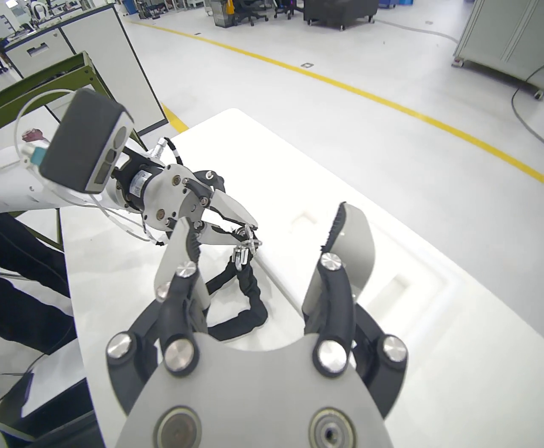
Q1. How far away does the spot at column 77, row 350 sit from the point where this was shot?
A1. Approximately 54.4 cm.

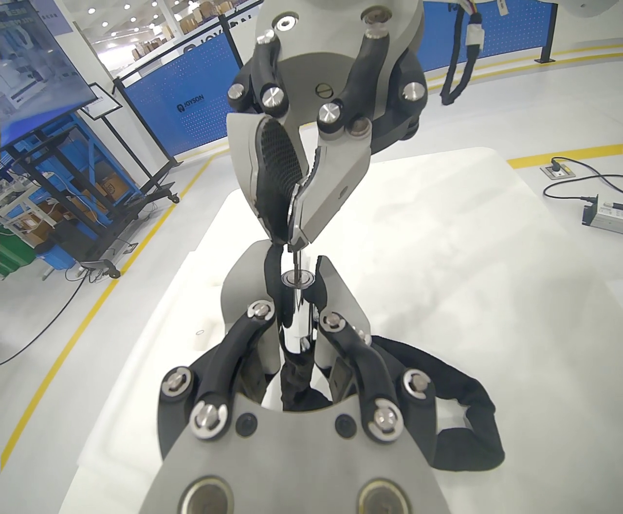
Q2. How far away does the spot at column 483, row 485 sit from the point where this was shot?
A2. Approximately 16.0 cm.

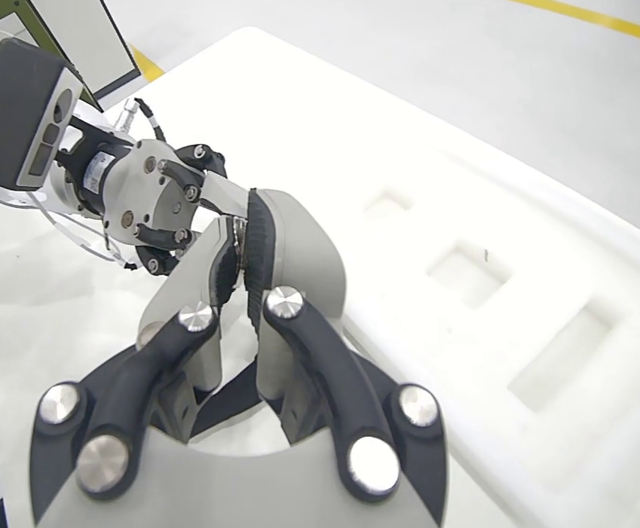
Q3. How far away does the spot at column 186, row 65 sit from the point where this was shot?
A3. Approximately 58.5 cm.

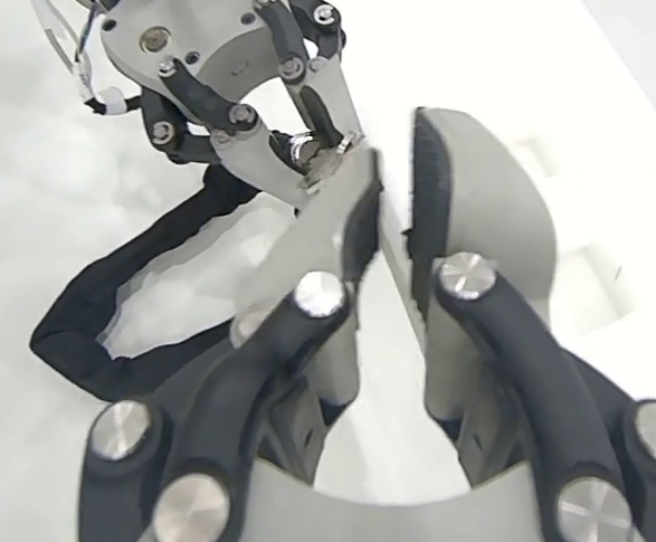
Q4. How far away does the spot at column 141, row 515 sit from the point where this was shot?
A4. Approximately 7.8 cm.

